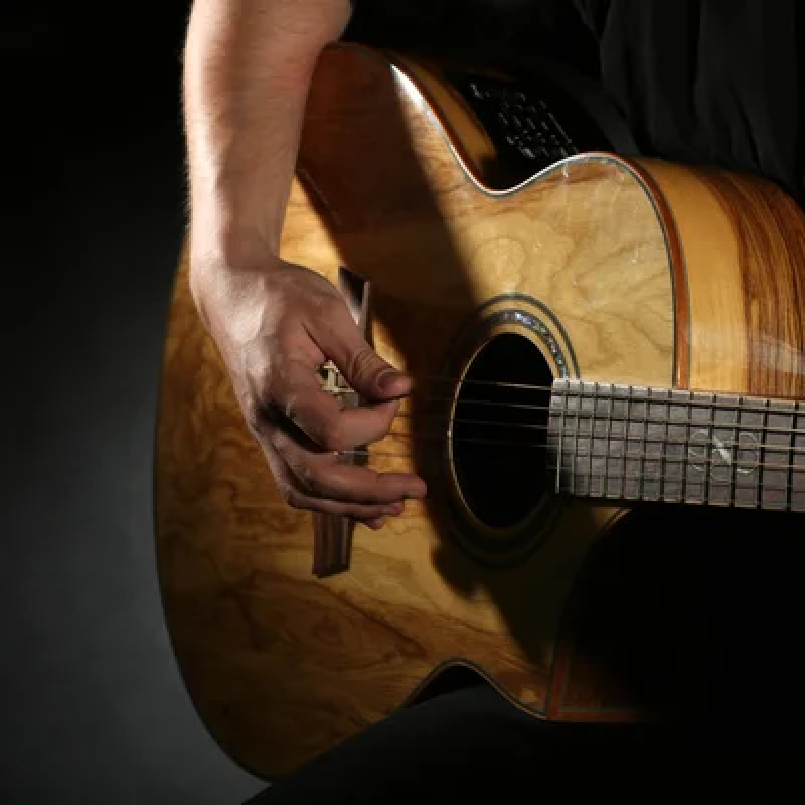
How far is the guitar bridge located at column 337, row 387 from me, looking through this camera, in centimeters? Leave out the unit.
101.8
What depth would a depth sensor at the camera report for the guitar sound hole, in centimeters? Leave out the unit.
99.5
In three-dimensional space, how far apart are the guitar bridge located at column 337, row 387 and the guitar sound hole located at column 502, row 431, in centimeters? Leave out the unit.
9.8
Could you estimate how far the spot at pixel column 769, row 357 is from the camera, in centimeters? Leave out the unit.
88.5
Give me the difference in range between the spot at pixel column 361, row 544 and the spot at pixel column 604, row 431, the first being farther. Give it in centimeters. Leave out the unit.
15.4
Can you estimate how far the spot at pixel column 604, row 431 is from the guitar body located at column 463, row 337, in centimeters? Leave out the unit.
13.5
